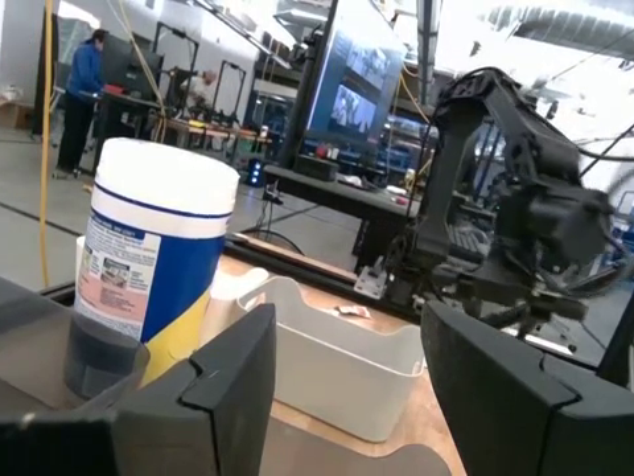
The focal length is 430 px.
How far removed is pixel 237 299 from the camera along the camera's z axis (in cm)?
44.0

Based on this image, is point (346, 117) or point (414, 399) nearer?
point (414, 399)

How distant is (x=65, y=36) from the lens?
12.112 feet

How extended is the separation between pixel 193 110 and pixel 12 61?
2.08m

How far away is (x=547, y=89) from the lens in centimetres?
464.9

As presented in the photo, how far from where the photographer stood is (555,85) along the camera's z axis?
4.62 metres

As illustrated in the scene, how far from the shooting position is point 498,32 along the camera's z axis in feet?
14.84

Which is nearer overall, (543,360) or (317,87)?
(543,360)

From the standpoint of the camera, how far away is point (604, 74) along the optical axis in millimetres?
4499

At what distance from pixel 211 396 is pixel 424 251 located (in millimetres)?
657

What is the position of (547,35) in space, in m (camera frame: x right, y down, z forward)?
(2.286, -2.013, 4.276)

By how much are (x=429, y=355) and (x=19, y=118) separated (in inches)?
230.13

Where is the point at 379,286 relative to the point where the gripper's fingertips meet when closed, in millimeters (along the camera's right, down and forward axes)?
(107, 68, 675)

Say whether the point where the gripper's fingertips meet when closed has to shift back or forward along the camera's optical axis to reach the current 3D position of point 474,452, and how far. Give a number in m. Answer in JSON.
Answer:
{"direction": "back", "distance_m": 0.029}

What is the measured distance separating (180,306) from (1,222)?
2944 mm

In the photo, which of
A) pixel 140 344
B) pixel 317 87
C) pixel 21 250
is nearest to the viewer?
pixel 140 344

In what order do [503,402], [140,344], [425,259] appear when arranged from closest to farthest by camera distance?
[503,402], [140,344], [425,259]

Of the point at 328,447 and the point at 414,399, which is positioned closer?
the point at 328,447

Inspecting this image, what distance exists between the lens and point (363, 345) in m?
0.49

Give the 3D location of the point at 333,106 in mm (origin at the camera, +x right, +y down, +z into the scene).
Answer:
(39, -317, 1035)

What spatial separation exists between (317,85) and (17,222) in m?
2.54

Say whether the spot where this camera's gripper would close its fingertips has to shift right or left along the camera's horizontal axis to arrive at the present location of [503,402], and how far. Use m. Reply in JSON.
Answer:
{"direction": "right", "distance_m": 0.023}

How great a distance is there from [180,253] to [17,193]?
137.08 inches

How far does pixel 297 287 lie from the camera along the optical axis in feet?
1.71

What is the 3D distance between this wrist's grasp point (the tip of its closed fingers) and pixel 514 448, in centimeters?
5.0

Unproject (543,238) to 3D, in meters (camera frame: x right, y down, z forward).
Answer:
(0.238, 0.001, 0.453)

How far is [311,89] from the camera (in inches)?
37.26
